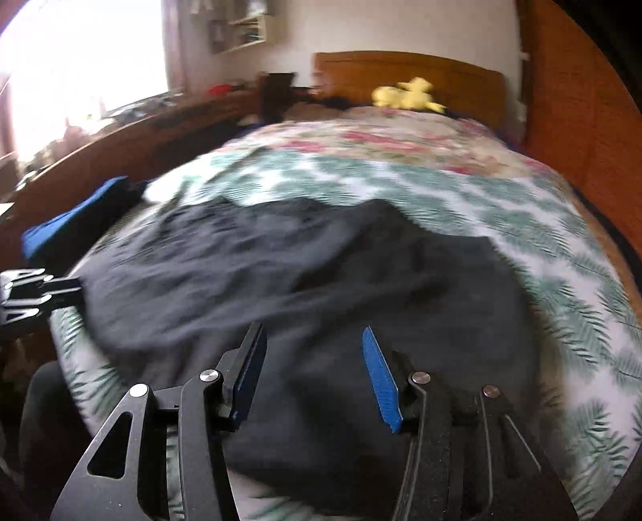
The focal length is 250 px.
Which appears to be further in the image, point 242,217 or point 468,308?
point 242,217

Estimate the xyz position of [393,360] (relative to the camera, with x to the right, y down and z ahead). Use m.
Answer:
(0.030, 0.036, 0.085)

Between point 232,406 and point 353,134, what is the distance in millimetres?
1079

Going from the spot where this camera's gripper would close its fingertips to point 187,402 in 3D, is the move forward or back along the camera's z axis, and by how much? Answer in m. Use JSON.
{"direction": "back", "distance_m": 0.071}

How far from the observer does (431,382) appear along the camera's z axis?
0.069 m

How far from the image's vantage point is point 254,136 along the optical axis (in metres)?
1.015

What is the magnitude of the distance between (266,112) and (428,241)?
1.383 meters

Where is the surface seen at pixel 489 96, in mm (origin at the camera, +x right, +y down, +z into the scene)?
(1248, -1210, 1104)

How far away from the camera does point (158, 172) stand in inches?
44.87

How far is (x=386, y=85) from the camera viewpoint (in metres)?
1.382

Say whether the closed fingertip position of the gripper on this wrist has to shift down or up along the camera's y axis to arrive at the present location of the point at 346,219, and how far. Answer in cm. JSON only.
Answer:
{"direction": "up", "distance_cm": 9.5}

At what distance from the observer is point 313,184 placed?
50.8 cm

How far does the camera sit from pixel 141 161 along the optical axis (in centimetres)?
100.7

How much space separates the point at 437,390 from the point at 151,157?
1.522 meters

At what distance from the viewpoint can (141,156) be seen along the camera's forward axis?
0.997 meters

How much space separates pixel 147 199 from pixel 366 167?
1.856 feet

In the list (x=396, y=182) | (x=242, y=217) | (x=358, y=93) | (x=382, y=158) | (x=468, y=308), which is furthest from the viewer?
(x=358, y=93)

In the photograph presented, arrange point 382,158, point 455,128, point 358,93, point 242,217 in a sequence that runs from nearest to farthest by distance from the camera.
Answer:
point 242,217
point 382,158
point 455,128
point 358,93

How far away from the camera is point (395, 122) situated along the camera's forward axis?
1170 mm

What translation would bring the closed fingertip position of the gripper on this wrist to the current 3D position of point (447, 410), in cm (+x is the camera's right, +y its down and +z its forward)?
(3.8, 0.6, -7.4)

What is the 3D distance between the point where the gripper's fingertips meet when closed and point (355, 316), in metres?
0.085

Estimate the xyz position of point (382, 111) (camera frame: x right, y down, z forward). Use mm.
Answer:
(425, -971, 1289)

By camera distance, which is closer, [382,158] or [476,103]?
[382,158]

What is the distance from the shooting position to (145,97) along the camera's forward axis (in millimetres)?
1225

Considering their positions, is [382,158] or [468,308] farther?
[382,158]

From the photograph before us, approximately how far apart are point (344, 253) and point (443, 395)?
0.208 m

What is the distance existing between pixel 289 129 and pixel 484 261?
111.1cm
